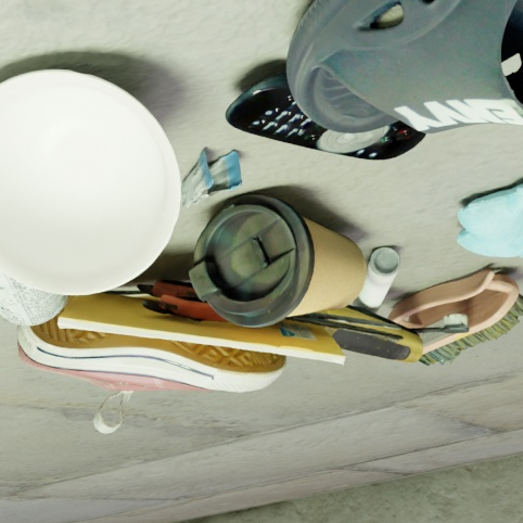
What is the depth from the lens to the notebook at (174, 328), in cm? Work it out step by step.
Edges: (64, 308), (337, 342)
True span across the line of sight ≈ 21.5 cm
Span in pixels = √((337 - 64)² + (342 - 308)²) = 275 px
Focal length ≈ 1000 px
Distance = focal length × true span / span in pixels = 1000 × 21.5 / 275 = 78.2 cm
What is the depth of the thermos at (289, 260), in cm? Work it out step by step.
Edges: (190, 268), (367, 266)
True span across the line of sight ≈ 13.0 cm
Span in pixels = √((367 - 190)² + (268 - 266)²) = 177 px
Distance = focal length × true span / span in pixels = 1000 × 13.0 / 177 = 73.4 cm
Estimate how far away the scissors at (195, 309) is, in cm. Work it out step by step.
Edges: (134, 290), (403, 337)
True span across the line of sight ≈ 21.9 cm
Span in pixels = √((403 - 134)² + (337 - 290)²) = 273 px
Distance = focal length × true span / span in pixels = 1000 × 21.9 / 273 = 80.2 cm
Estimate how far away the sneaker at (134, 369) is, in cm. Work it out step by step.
Edges: (17, 332), (281, 374)
True span across the line of sight ≈ 23.6 cm
Span in pixels = √((281 - 17)² + (374 - 332)²) = 267 px
Distance = focal length × true span / span in pixels = 1000 × 23.6 / 267 = 88.4 cm
